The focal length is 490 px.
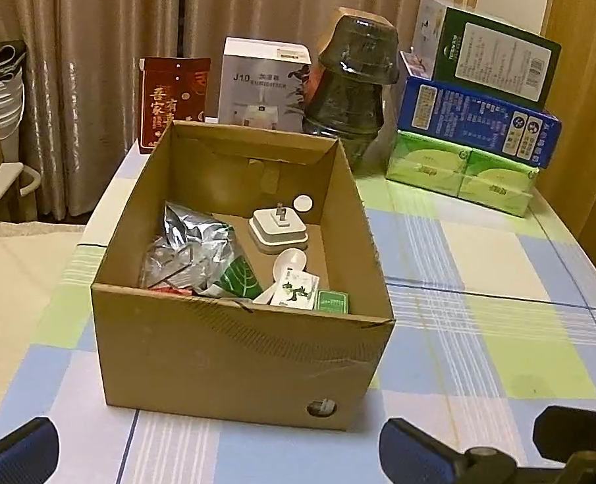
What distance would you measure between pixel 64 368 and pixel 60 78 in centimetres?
153.5

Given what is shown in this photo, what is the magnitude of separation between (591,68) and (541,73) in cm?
33.5

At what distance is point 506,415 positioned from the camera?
0.448 m

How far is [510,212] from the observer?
2.697 feet

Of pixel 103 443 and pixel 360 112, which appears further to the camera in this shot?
pixel 360 112

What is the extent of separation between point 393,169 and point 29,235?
0.781 meters

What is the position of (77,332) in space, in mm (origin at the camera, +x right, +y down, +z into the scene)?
(-214, 86, 438)

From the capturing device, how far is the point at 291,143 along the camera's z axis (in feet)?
1.976

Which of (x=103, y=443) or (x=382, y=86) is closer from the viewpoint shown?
(x=103, y=443)

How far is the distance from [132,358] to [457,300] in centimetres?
41.3

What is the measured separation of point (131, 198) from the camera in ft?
1.380

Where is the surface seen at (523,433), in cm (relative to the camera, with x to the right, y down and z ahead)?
(23.4, 18.2, 43.1)

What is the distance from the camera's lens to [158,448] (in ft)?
1.157

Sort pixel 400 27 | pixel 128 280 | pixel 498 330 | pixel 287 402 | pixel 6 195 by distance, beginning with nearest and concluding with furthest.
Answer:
pixel 287 402, pixel 128 280, pixel 498 330, pixel 6 195, pixel 400 27

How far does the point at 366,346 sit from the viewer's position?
13.52 inches

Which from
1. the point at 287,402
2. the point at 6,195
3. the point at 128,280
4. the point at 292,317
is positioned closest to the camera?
the point at 292,317

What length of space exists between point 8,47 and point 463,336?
1569mm

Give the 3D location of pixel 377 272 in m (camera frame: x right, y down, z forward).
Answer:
(0.064, 0.024, 0.388)

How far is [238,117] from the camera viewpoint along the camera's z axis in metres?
0.761

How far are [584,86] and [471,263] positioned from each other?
0.599 m

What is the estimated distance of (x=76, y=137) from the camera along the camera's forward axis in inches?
66.65

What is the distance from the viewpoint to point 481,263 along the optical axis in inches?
26.78

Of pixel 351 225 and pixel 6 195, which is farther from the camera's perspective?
pixel 6 195
